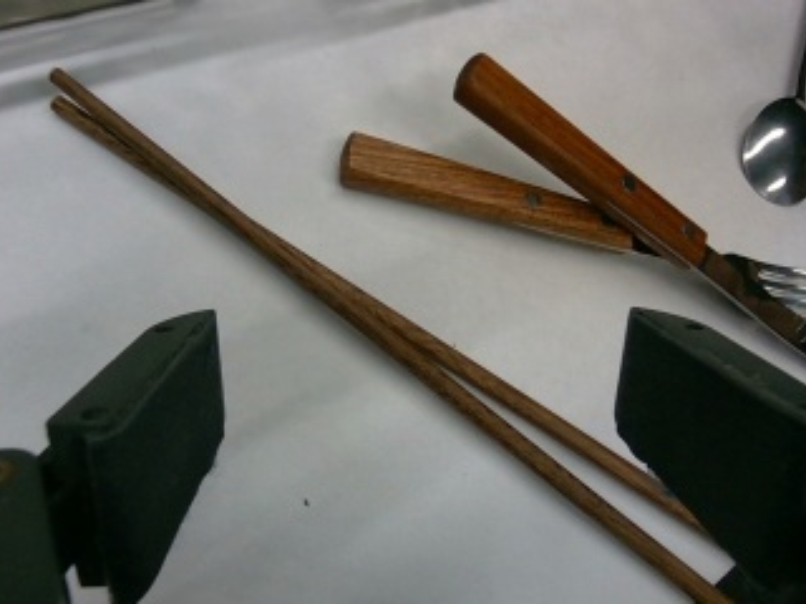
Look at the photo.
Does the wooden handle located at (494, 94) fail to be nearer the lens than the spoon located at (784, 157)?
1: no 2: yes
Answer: 1
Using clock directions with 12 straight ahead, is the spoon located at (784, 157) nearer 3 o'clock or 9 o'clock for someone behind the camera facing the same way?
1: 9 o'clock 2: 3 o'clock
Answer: 2
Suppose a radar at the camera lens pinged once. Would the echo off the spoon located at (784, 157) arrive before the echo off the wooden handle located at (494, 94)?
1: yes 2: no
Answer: 2
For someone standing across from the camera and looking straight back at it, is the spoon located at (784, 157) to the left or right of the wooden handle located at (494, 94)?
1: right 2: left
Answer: 2
